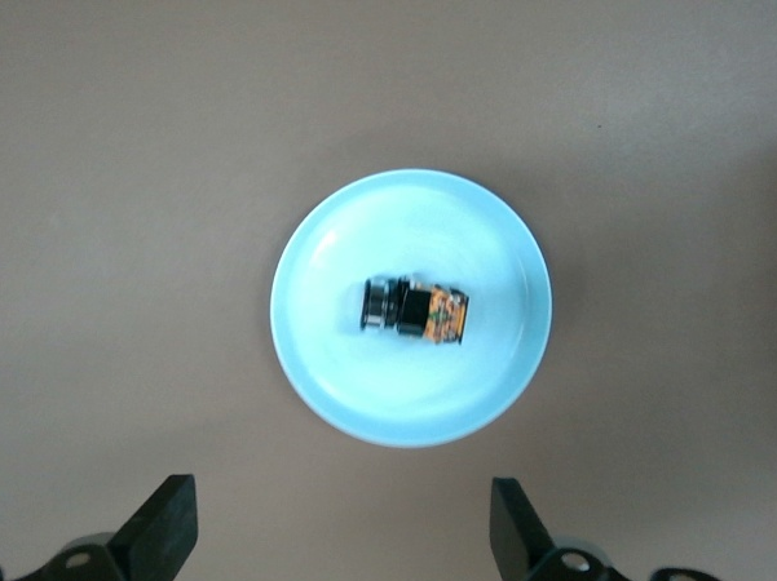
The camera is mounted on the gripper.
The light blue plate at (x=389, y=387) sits 19.2 centimeters from the gripper's fingertips.
